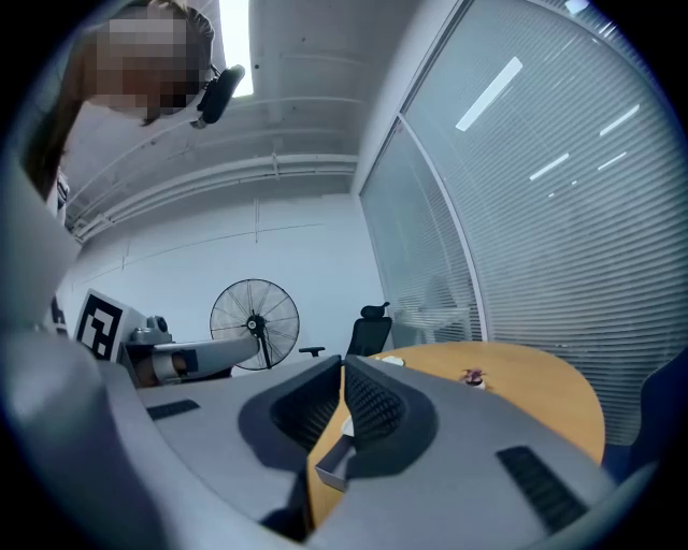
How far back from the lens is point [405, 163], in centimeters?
105.8
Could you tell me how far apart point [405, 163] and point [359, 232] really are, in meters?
1.052
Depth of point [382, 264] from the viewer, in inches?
67.5
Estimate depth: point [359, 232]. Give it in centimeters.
202.1
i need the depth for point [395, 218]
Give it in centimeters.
135.5
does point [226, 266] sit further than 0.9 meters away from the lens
Yes
